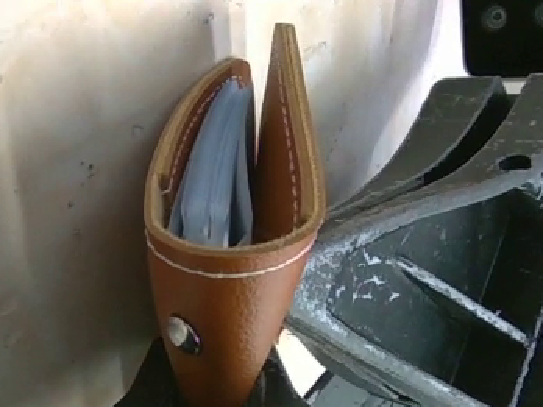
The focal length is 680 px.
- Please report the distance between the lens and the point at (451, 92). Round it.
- 9 in
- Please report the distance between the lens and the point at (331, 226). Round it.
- 6 in
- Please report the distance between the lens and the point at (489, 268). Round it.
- 8 in
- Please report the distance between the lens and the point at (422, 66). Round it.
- 11 in
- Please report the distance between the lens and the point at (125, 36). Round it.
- 5 in
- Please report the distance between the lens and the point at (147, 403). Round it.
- 4 in
